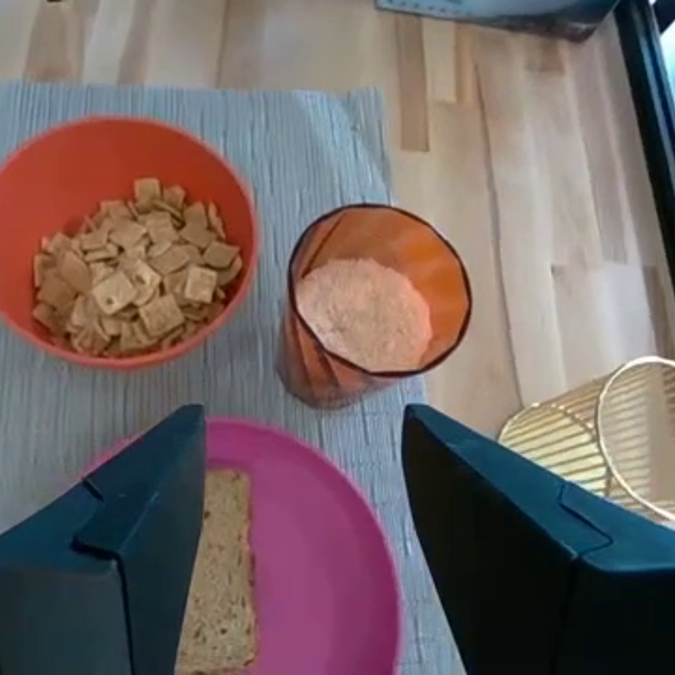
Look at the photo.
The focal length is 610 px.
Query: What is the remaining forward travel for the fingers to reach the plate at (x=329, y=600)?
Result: Approx. 16.3 centimetres.
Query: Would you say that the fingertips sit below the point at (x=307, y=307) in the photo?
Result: Yes.
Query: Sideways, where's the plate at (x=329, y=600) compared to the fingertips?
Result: Best guess: 2.6 centimetres to the right.
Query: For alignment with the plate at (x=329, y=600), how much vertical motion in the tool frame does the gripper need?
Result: 19.5 centimetres down in the tool frame.
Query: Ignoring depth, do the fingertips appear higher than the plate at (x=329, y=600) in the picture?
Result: Yes.
